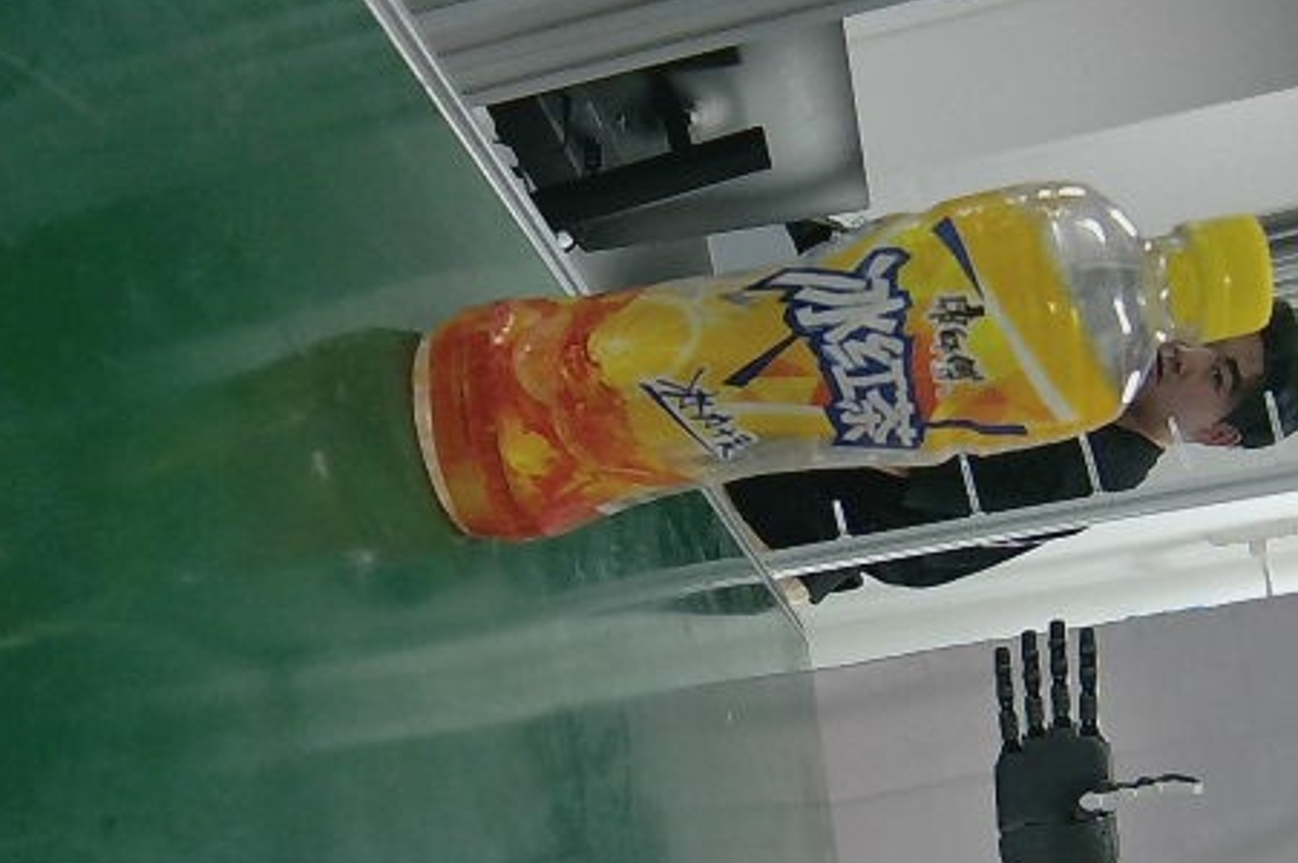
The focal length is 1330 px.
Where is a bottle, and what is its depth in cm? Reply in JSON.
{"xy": [991, 323], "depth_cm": 32.8}
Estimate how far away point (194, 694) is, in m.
0.233
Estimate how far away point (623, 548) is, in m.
0.614
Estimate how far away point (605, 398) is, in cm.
35.9
